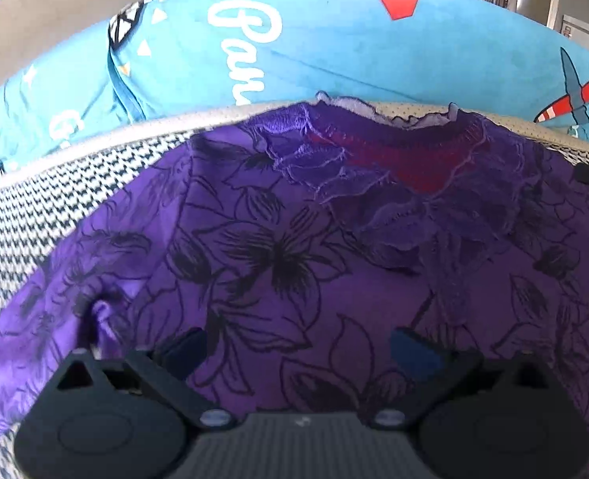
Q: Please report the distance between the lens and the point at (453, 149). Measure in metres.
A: About 0.238 m from the camera.
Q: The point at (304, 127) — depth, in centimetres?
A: About 25.4 cm.
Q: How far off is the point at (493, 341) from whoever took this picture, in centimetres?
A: That's 13.8 cm.
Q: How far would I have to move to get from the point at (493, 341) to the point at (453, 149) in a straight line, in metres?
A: It's about 0.178 m.
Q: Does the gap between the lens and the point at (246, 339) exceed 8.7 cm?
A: yes
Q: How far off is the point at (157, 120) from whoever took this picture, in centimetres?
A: It's roughly 31.3 cm from the lens.
